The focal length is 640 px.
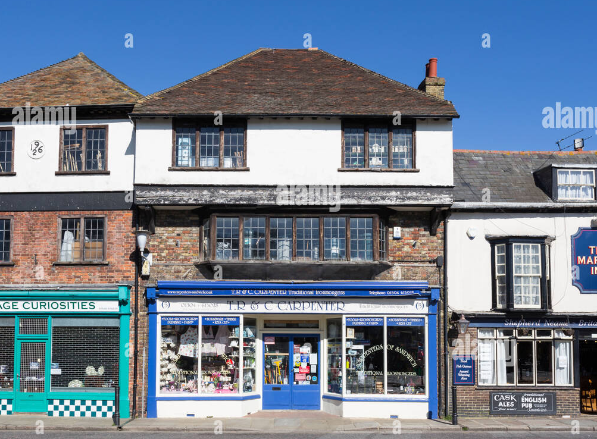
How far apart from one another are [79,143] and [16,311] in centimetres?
506

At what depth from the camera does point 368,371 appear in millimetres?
17913

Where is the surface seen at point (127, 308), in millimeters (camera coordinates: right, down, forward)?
(-4737, 2469, 17794)

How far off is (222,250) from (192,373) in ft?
11.7

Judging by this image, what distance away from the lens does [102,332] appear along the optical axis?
705 inches

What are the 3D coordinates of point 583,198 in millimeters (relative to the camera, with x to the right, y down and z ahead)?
(8675, -625, 19326)

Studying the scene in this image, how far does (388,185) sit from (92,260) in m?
8.61

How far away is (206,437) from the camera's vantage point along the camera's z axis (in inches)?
594

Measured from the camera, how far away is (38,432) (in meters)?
15.8

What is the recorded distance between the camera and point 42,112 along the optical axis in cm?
1873

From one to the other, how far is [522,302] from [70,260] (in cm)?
1298

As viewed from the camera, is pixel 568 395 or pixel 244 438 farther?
pixel 568 395

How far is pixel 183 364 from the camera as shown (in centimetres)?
1799

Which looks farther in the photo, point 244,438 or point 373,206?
point 373,206

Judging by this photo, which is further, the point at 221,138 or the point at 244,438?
the point at 221,138

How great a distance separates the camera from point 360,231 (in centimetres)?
1797

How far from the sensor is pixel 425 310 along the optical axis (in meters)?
17.9

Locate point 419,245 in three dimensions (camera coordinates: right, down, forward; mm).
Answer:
(3491, 748, 18413)

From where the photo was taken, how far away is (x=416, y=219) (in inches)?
731

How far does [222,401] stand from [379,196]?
7122mm

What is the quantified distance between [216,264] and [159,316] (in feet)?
7.32
